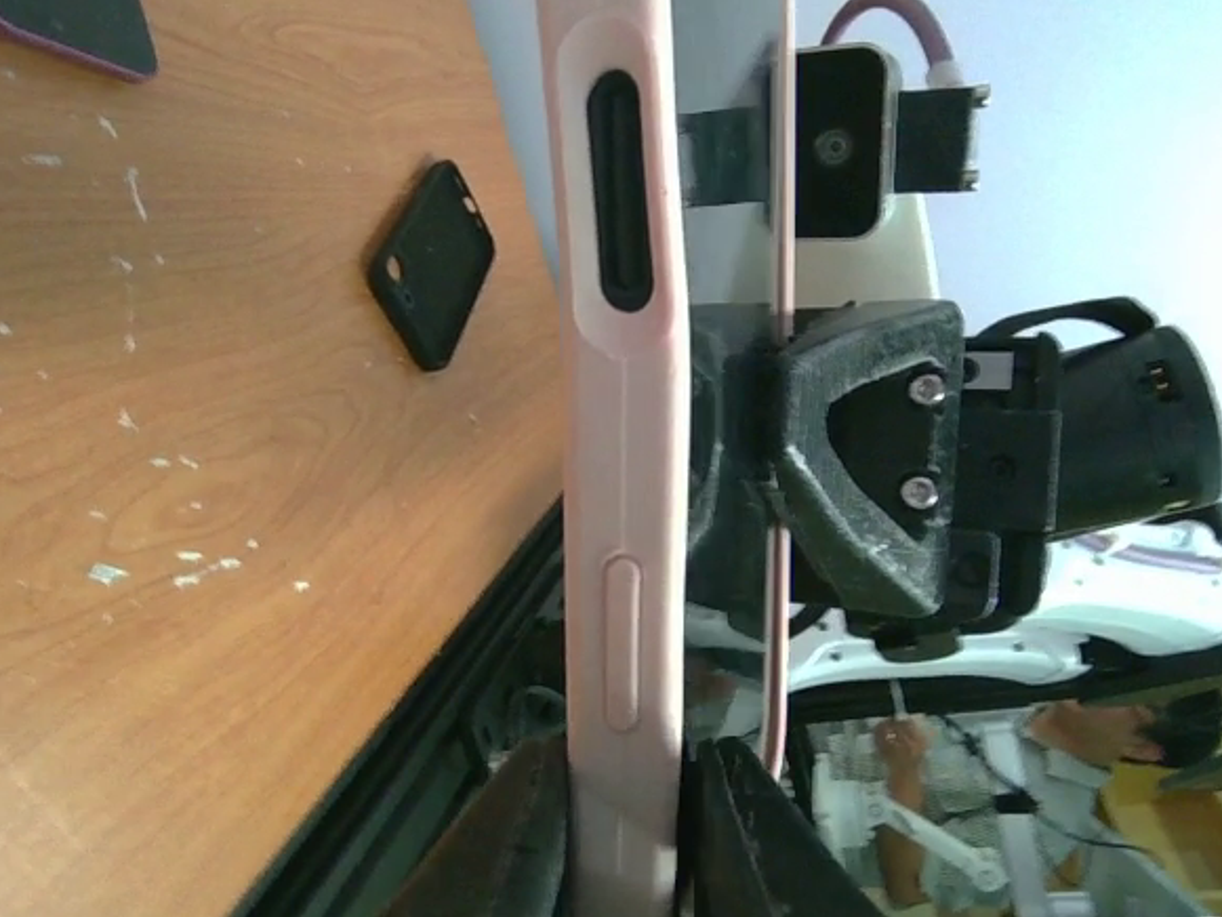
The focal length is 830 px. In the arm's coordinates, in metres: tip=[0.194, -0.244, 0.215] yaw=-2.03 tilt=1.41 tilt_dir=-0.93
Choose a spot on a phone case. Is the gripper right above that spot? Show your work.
Phone case: at (606, 30)
Spot straight below the gripper: left of the picture
Error right in the picture ≈ -0.062 m, after correcting for the viewing angle (in raw pixels, the point is right of the landing spot)
Error up in the picture ≈ 0.043 m
Picture right, in the arm's axes = (cos(yaw), sin(yaw)) = (cos(-2.03), sin(-2.03)) = (-0.443, -0.896)
Picture up, in the arm's axes = (-sin(yaw), cos(yaw)) = (0.896, -0.443)
Move = error right × picture right + error up × picture up = -0.062 × (-0.443, -0.896) + 0.043 × (0.896, -0.443) = (0.066, 0.037) m
Goal = tip + move = (0.194, -0.244) + (0.066, 0.037) = (0.260, -0.207) m
Distance to move = √(0.066² + 0.037²) = 0.076 m
Lined up (within 0.02 m)? 0.076 ≥ 0.02, so no
